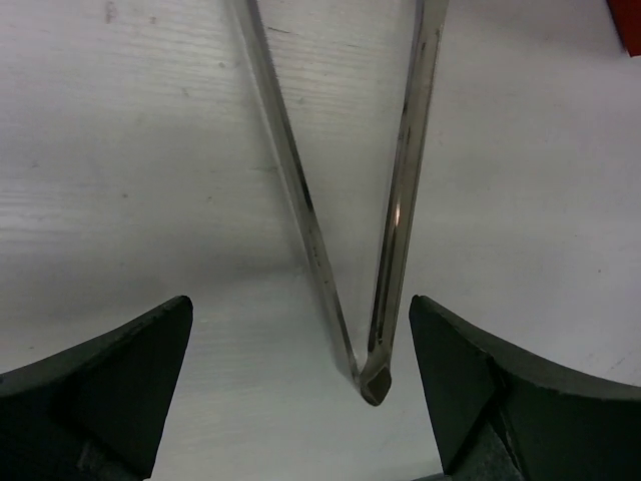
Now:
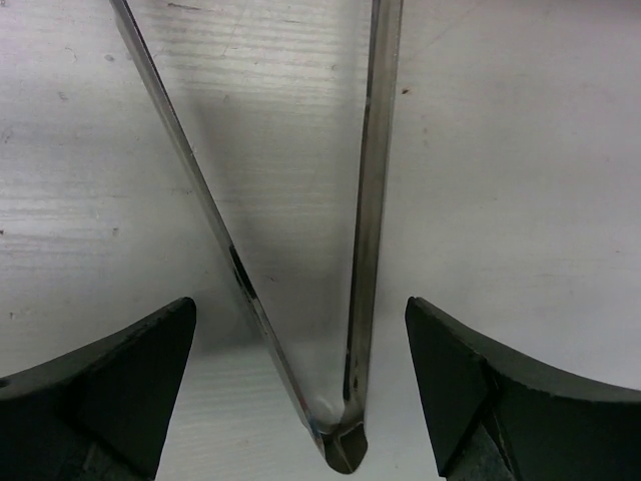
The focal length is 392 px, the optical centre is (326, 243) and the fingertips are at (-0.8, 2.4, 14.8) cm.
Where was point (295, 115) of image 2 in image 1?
[350, 116]
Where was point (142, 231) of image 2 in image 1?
[229, 200]
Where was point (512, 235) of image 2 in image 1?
[500, 219]
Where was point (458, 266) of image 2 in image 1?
[459, 241]
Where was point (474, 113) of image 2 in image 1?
[478, 120]
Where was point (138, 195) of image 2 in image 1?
[230, 171]
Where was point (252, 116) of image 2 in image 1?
[319, 115]
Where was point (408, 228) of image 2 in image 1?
[424, 209]
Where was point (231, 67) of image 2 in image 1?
[308, 77]
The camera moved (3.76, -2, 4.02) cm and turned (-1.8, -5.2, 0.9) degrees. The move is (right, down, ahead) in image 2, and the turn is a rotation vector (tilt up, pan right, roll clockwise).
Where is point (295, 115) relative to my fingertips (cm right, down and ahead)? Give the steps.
Same point in image 1: (350, 116)
Lens distortion: small
Corrected for the turn = (350, 116) rotated by (1.8, 5.2, -0.9) degrees = (384, 100)
Disparity in x = 384 - 295 = 89 px
Pixels from centre = 384 - 326 = 58 px
Depth = (focal length · move right - pixels from centre · move ahead) / disparity = (392 · 3.76 - 58 · 4.02) / 89 = (1473.92 - 233.16) / 89 = 1240.76 / 89 = 13.9 cm
Right of the camera = (x - centre x) · depth / focal length = (295 - 326) · 13.9 / 392 = -1.1 cm
Down from the camera = (y - centre y) · depth / focal length = (115 - 243) · 13.9 / 392 = -4.5 cm
Offset = (right, down, depth) - fingertips = (-1.1, -4.5, 13.9) - (-0.8, 2.4, 14.8) = (-0.3, -6.9, -0.9) cm
Between the fingers? no
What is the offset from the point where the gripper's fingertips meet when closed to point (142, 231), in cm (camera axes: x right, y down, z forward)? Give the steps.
Same point in image 1: (229, 200)
Lens distortion: small
Corrected for the turn = (229, 200) rotated by (1.8, 5.2, -0.9) degrees = (265, 190)
Disparity in x = 265 - 142 = 123 px
Pixels from centre = 265 - 326 = -61 px
Depth = (focal length · move right - pixels from centre · move ahead) / disparity = (392 · 3.76 - (-61) · 4.02) / 123 = (1473.92 - (-245.22)) / 123 = 1719.14 / 123 = 14.0 cm
Right of the camera = (x - centre x) · depth / focal length = (142 - 326) · 14.0 / 392 = -6.6 cm
Down from the camera = (y - centre y) · depth / focal length = (231 - 243) · 14.0 / 392 = -0.4 cm
Offset = (right, down, depth) - fingertips = (-6.6, -0.4, 14.0) - (-0.8, 2.4, 14.8) = (-5.8, -2.8, -0.8) cm
Between the fingers? no
